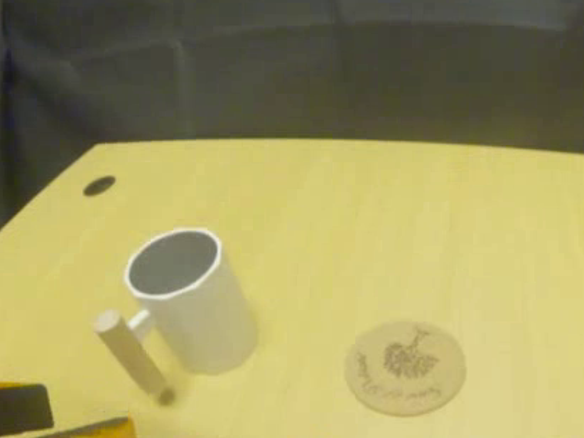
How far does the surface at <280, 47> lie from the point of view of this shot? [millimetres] 688 mm
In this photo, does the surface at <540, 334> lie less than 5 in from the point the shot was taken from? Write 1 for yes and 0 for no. 0
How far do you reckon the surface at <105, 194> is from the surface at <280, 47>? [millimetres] 370 mm
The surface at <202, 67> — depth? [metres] 0.758 m
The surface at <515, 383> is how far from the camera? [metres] 0.283 m
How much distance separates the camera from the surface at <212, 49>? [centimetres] 73.2 cm
